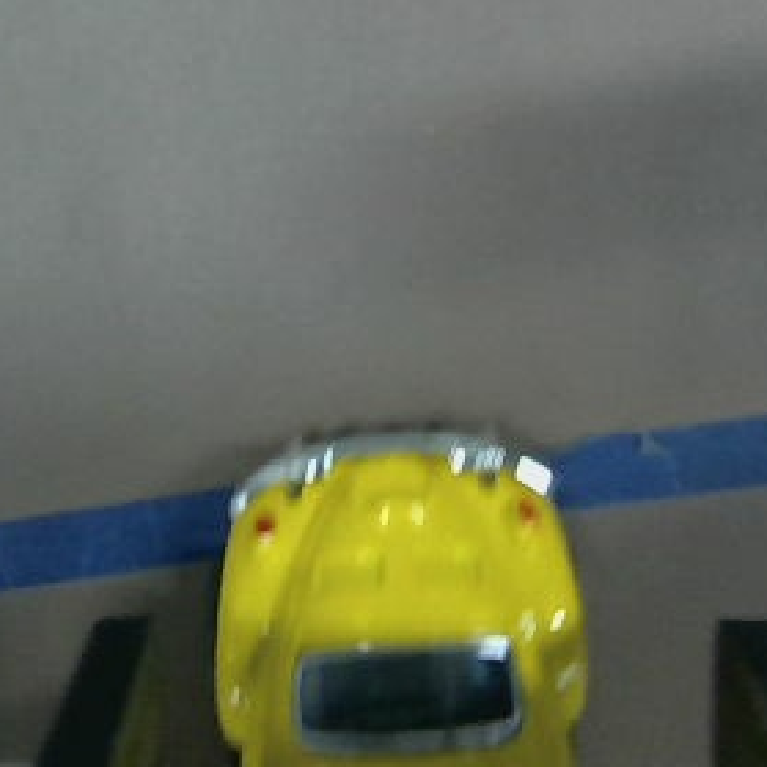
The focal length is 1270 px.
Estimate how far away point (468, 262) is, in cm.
17.1
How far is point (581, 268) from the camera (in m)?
0.171
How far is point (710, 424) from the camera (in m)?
0.174
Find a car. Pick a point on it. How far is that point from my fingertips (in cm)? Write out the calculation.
Where the fingertips would meet: at (430, 679), depth ≈ 16.0 cm
Car: at (399, 636), depth ≈ 14.7 cm
Ahead = object depth - fingertip depth = 14.7 - 16.0 = -1.3 cm
Right of the fingertips ≈ -0.5 cm
Down from the fingertips ≈ -1.0 cm
Distance = √(ahead² + right² + down²) = √((-1.3)² + (-0.5)² + (-1.0)²) = 1.7 cm
